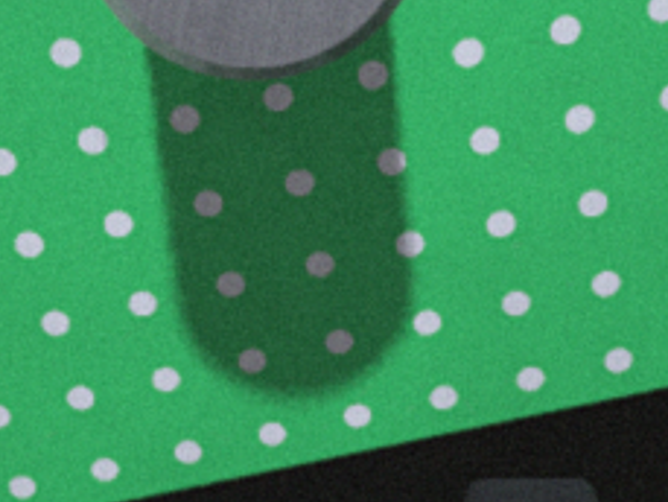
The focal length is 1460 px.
How far is the spot at (622, 112) to the spot at (552, 217) in cm? No need to be exact. -> roughly 4 cm
Which one's nearer, the spot at (360, 18) or the spot at (552, 217)? -> the spot at (360, 18)
How much distance separates the camera from the spot at (293, 21) in cm? No need to be exact. -> roughly 27 cm
Depth to the spot at (570, 24), please. (Unit: cm) No need to be exact. -> roughly 41 cm
depth of the spot at (622, 112)
(Unit: cm) No need to be exact. -> roughly 42 cm
